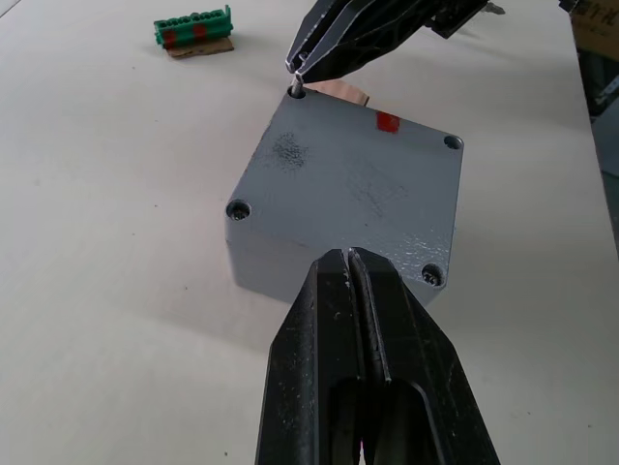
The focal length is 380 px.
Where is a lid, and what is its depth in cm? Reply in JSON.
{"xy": [358, 185], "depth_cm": 13.9}
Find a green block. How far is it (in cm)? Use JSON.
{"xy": [194, 27], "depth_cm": 23.8}
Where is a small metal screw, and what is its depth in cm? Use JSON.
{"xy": [297, 87], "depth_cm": 15.4}
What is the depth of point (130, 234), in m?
0.179
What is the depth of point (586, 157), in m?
0.255
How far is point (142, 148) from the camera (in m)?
0.204
